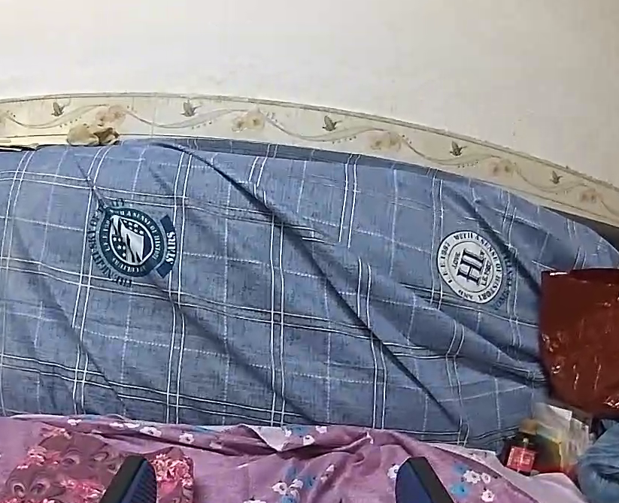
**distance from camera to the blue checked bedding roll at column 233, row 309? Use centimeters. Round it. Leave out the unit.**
67

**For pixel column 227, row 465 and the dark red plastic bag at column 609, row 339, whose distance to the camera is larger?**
dark red plastic bag at column 609, row 339

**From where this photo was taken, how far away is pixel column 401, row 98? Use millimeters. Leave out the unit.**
1024

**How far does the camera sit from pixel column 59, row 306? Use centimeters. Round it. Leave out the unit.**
63

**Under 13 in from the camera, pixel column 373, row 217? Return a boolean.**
false

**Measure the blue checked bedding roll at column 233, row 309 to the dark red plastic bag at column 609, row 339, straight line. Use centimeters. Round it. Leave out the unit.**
61

